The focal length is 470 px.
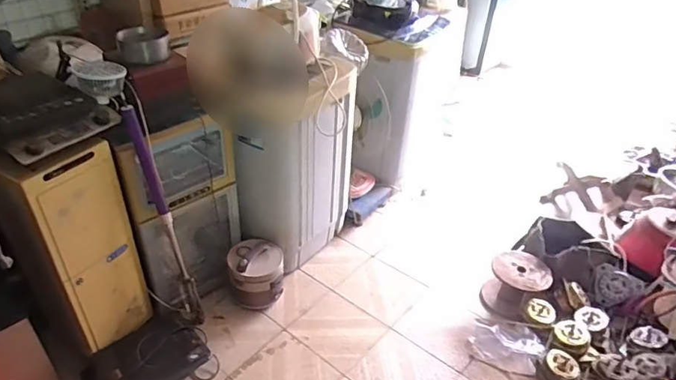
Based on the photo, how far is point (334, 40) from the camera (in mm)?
1952

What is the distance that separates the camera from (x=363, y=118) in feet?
6.91

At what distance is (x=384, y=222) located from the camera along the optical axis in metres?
2.33

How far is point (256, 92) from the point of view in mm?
1539

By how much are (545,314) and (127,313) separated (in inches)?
59.69

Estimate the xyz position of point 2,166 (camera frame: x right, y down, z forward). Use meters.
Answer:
(-0.763, -0.055, 0.991)

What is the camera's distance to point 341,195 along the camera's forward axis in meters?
2.03

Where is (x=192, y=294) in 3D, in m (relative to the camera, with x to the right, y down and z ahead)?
(-0.519, 0.372, 1.604)

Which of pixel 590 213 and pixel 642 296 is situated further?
pixel 590 213

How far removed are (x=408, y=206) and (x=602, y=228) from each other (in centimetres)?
82.0

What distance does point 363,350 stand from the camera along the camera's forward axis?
1.71 metres

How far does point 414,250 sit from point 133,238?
4.188 feet

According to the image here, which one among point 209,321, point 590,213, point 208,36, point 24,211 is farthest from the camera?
point 590,213

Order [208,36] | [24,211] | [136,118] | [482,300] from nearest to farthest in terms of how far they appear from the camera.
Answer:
[24,211] → [136,118] → [208,36] → [482,300]

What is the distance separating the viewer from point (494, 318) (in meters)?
1.89

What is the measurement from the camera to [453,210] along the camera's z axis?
2.47 meters

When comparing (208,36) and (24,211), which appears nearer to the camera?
(24,211)

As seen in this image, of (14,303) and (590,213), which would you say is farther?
(590,213)

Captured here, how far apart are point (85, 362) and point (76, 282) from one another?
0.30m

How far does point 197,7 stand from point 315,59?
46.5 centimetres

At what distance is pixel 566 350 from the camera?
1.78 metres

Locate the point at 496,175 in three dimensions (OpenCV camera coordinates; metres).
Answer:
(0.841, -0.068, 2.726)

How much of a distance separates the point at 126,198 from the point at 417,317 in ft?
3.90
